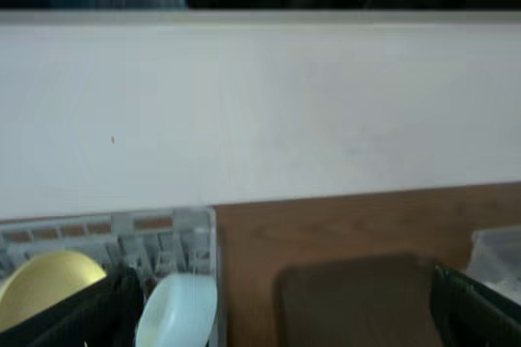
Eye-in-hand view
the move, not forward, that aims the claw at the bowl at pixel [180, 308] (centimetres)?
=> Left by 11.1 cm, down by 20.9 cm.
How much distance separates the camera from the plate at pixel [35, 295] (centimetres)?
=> 31.7 cm.
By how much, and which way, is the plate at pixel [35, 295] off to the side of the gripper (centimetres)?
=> Left by 25.3 cm.
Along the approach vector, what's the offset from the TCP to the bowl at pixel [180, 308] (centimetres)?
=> 16.9 cm.
